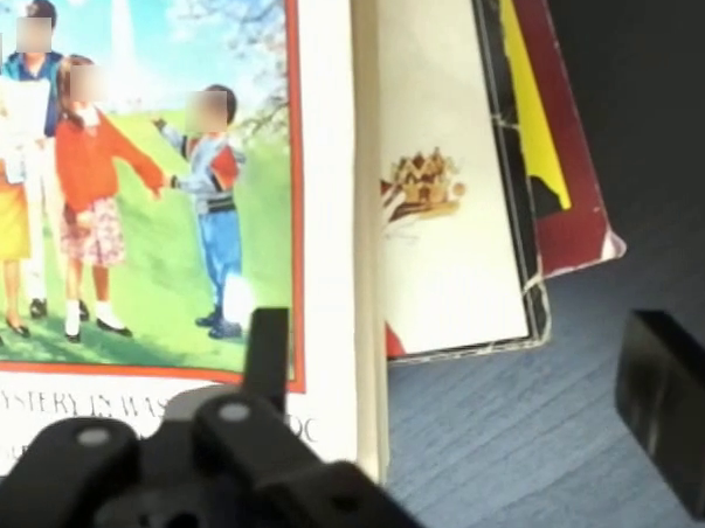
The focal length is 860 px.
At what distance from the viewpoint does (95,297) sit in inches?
9.39

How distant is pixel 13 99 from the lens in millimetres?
234

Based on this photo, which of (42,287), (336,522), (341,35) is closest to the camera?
(336,522)

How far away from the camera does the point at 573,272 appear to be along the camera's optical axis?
0.822ft

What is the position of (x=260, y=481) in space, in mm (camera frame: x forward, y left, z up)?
(98, 11, -25)

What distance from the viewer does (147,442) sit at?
0.121 m

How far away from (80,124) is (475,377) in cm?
13.5

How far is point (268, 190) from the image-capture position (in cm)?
22.6

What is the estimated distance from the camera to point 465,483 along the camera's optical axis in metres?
0.261

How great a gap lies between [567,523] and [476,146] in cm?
11.7

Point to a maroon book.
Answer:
(574, 238)

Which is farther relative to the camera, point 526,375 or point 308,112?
point 526,375

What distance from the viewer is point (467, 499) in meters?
0.262

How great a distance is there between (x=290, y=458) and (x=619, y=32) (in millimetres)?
176

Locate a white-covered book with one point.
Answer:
[102,162]

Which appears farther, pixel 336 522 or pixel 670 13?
pixel 670 13

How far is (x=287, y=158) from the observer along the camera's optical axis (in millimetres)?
225

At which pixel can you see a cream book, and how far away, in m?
(448, 255), 0.237 m

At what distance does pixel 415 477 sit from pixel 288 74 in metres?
0.126

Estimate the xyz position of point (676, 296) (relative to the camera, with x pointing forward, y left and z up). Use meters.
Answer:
(0.250, -0.091, -0.009)
